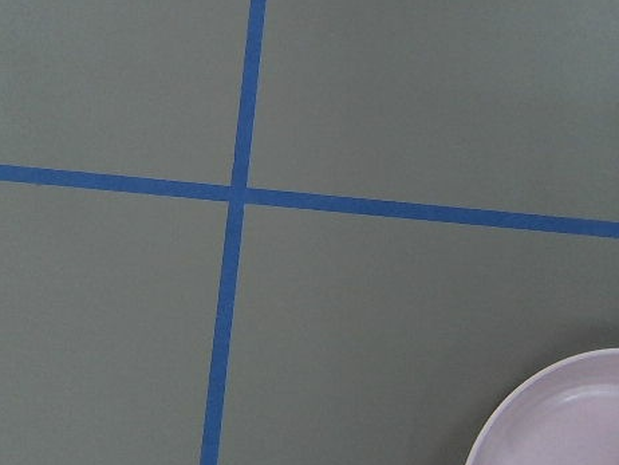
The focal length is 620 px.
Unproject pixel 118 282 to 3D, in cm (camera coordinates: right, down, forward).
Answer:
(-11.6, 3.0, 37.6)

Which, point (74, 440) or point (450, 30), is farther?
point (450, 30)

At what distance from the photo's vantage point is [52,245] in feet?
1.238

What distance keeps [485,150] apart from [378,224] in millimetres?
83

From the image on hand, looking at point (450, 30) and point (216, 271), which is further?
point (450, 30)

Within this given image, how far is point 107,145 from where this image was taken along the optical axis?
38.6 cm

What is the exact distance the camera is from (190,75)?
0.394 meters

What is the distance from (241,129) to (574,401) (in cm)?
25.9

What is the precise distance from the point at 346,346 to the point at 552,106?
202 millimetres

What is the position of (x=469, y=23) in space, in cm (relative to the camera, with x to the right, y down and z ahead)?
(10.4, -13.6, 40.5)

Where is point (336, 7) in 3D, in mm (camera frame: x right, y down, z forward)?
(18, -146, 403)

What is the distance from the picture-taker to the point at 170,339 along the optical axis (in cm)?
37.3

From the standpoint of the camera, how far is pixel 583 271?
0.387 m

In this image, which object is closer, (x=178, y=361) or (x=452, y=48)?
(x=178, y=361)

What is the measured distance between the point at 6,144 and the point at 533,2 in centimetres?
35.0

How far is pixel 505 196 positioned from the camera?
39.1 centimetres

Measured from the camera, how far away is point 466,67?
401 millimetres

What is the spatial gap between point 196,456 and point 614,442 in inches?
9.66

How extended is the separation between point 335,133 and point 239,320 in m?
0.131

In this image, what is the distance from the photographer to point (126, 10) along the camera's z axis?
397mm

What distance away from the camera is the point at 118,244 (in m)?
0.379
